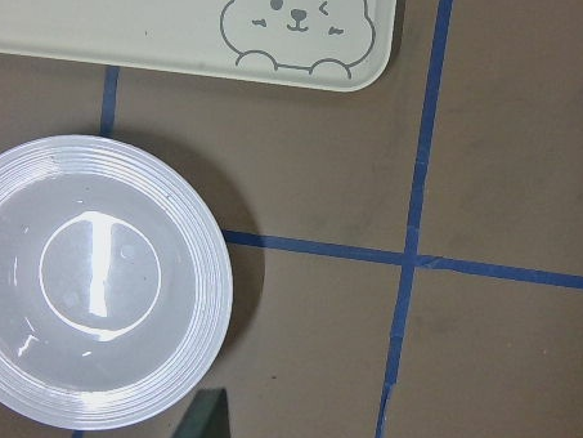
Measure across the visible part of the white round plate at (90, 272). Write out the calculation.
Physical size ≈ 22.4 cm
Edges: (90, 137), (90, 428)
Apparent size = 428 - 137 = 291 px
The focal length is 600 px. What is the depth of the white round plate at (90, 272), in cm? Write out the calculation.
Distance from the camera = focal length · physical size / apparent size = 600 · 22.4 / 291 = 46.2 cm
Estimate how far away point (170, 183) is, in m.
0.430
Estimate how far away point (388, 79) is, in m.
0.452
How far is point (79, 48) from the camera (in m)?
0.448
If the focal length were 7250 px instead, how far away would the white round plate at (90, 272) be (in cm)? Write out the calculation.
Distance from the camera = focal length · physical size / apparent size = 7250 · 22.4 / 291 = 558.1 cm
